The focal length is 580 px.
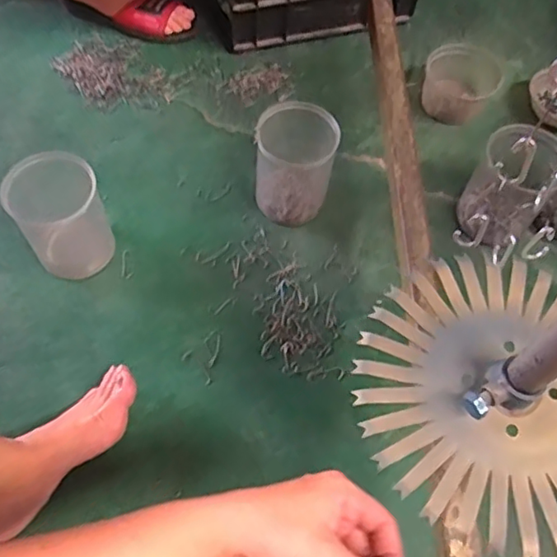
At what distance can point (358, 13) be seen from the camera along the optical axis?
0.963m

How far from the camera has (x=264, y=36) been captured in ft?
3.131

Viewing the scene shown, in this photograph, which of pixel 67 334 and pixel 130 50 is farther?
pixel 130 50

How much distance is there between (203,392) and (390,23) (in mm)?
541

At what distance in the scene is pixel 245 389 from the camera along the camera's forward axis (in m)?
0.705

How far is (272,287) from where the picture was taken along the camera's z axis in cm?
76.2

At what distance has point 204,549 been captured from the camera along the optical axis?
0.329 metres

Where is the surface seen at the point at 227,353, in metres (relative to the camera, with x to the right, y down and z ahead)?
(-0.064, 0.093, 0.723)

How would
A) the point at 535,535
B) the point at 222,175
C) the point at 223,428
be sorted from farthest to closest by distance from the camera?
the point at 222,175 → the point at 223,428 → the point at 535,535

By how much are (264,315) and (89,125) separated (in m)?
0.412

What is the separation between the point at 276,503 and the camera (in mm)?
346

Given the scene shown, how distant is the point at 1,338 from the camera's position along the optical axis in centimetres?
71.9

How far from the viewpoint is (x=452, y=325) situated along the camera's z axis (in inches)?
16.97

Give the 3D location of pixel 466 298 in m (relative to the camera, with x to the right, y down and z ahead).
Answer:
(0.142, 0.015, 0.439)

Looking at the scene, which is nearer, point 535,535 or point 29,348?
point 535,535

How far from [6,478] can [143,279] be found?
28.9 cm

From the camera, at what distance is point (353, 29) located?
0.975m

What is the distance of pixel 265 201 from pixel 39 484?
44.6 cm

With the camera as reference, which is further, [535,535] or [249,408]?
[249,408]

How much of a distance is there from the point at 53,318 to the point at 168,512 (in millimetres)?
459

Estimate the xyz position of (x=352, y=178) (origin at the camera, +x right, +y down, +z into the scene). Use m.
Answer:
(0.107, -0.145, 0.849)

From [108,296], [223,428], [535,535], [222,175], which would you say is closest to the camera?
[535,535]

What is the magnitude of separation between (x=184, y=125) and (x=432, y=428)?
2.121 feet
